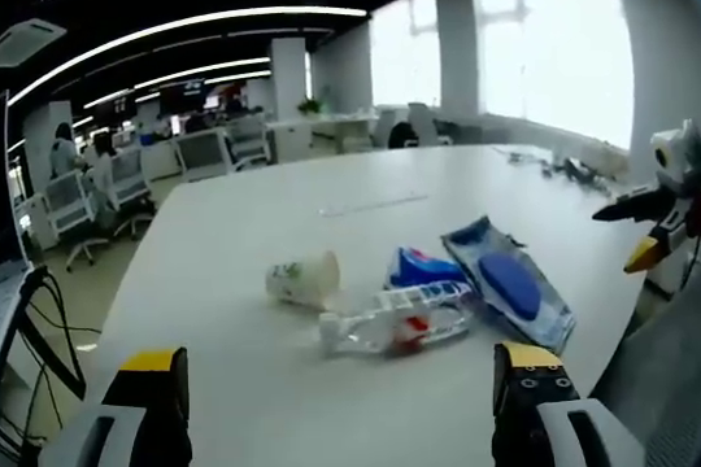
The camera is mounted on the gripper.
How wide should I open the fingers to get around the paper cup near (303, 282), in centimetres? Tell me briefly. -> 5.9 centimeters wide.
